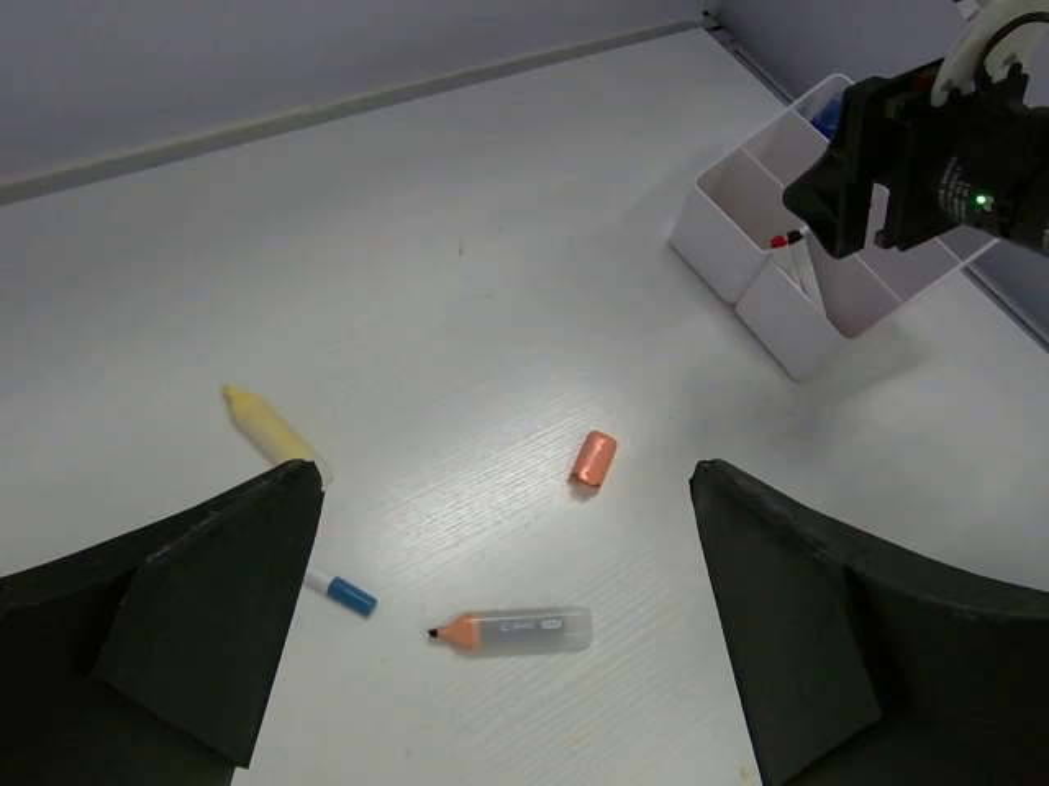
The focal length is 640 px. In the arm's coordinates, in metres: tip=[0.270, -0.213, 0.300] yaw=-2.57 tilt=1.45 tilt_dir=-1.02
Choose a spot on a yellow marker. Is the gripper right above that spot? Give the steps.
Yellow marker: pixel (256, 418)
Where the gripper would land: (445, 676)
Error right in the image ≈ -0.139 m
Error up in the image ≈ 0.156 m
Image right, in the arm's axes = (cos(yaw), sin(yaw)) = (cos(-2.57), sin(-2.57)) = (-0.841, -0.541)
Image up, in the arm's axes = (-sin(yaw), cos(yaw)) = (0.541, -0.841)
Move = error right * image right + error up * image up = -0.139 * (-0.841, -0.541) + 0.156 * (0.541, -0.841) = (0.201, -0.056) m
New position = tip + move = (0.270, -0.213) + (0.201, -0.056) = (0.471, -0.269) m
Distance to move = sqrt(0.201^2 + (-0.056)^2) = 0.209 m
Lined up (within 0.02 m)? 0.209 >= 0.02, so no
